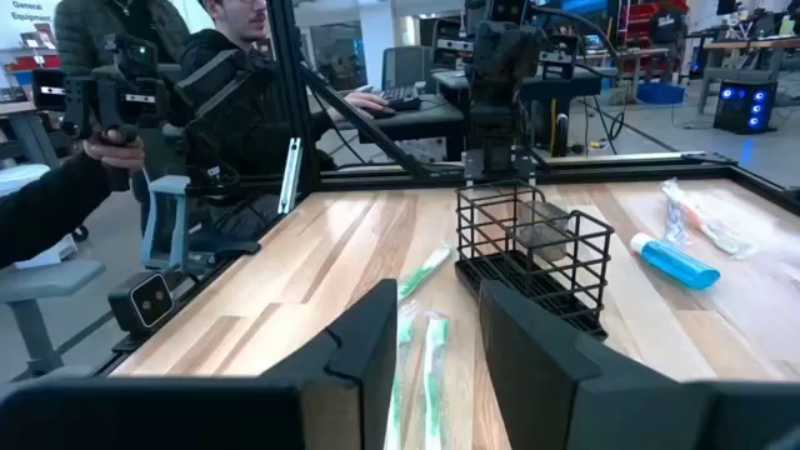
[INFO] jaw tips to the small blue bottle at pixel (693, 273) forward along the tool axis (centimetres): 25.5
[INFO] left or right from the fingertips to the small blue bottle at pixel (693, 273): right
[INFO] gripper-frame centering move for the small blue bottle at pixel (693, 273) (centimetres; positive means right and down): 27.3, 12.3
